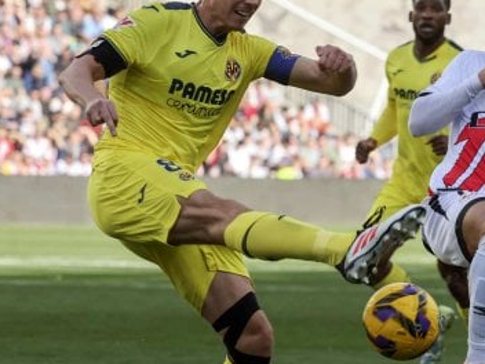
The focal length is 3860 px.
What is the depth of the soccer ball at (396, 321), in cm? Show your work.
Endpoints: (361, 321), (439, 321)
Actual size ~ 30.0 cm
Size in pixels = 439 - 361 = 78 px
Depth = focal length * actual size / size in pixels = 3860 * 30.0 / 78 = 1484.6 cm
